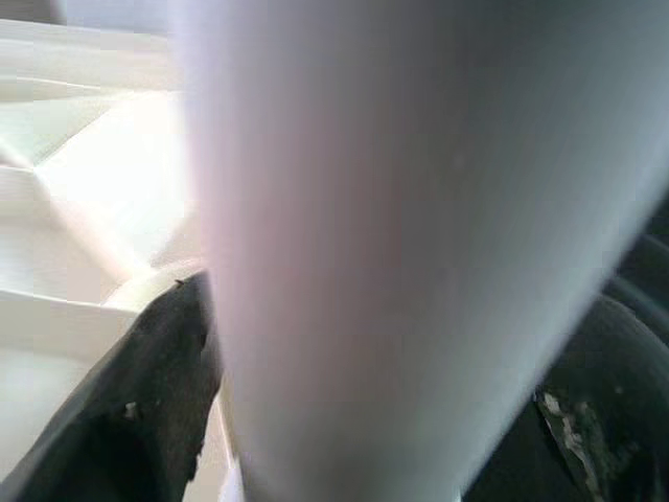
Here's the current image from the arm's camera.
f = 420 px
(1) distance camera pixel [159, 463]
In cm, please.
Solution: The camera is separated from pixel [159, 463] by 6.2 cm.
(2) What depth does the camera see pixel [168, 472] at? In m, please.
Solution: Pixel [168, 472] has a depth from the camera of 0.063 m.
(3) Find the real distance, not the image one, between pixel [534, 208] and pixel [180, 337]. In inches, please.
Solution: The distance from pixel [534, 208] to pixel [180, 337] is 2.2 in.
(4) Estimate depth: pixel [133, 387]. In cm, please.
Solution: The z-distance from the camera to pixel [133, 387] is 5.9 cm.
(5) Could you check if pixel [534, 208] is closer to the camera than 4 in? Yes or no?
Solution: yes
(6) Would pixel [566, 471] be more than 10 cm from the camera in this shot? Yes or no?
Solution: no
